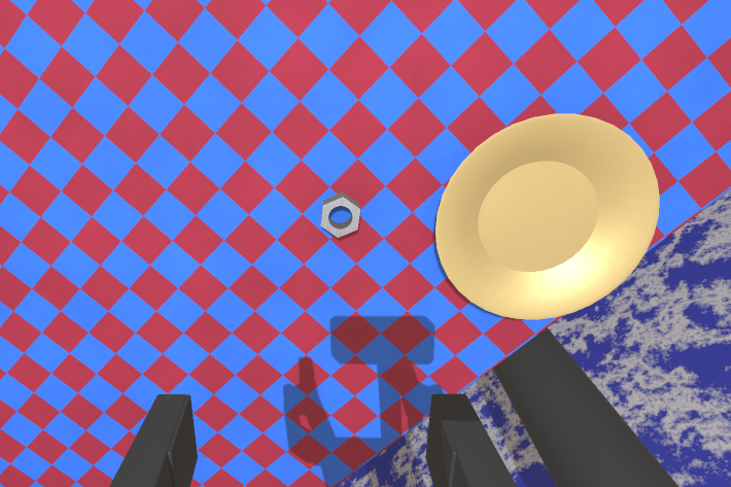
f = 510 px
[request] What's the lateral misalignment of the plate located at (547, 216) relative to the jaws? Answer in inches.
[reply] right by 6.5 in
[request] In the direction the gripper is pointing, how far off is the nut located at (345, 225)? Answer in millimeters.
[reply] about 231 mm
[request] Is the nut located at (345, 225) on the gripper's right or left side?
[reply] right
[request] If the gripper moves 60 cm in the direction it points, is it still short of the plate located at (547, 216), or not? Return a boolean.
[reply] false
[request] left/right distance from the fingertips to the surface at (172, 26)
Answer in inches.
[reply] left by 3.5 in
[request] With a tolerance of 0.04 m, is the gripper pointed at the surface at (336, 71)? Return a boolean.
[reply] false
